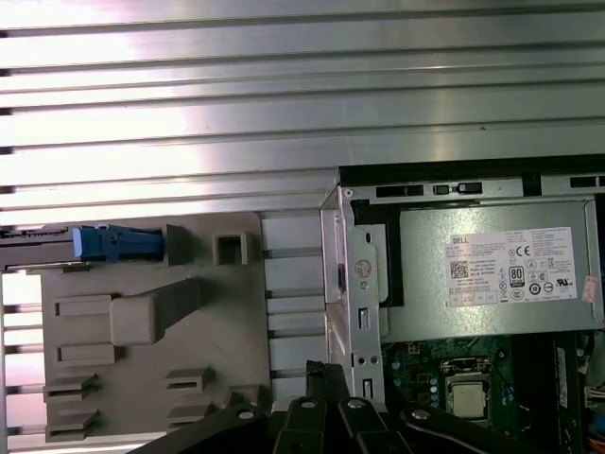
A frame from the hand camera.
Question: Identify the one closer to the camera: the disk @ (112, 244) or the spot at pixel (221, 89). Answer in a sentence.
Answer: Weighing the disk @ (112, 244) against the spot at pixel (221, 89) for camera distance, the nearer is the disk @ (112, 244).

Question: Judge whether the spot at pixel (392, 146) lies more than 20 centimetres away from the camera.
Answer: Yes.

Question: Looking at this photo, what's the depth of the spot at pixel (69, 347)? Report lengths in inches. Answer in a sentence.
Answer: Looking through the camera, the spot at pixel (69, 347) is about 13.9 inches away.

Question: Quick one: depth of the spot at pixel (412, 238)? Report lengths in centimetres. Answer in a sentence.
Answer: The estimated depth of the spot at pixel (412, 238) from the camera is 21.7 centimetres.

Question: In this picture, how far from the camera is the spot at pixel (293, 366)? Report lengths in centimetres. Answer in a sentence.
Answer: In camera coordinates, the spot at pixel (293, 366) has a depth of 36.9 centimetres.

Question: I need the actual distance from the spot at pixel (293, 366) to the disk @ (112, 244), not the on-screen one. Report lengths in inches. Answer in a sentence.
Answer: Going straight from the spot at pixel (293, 366) to the disk @ (112, 244) covers 8.3 inches.

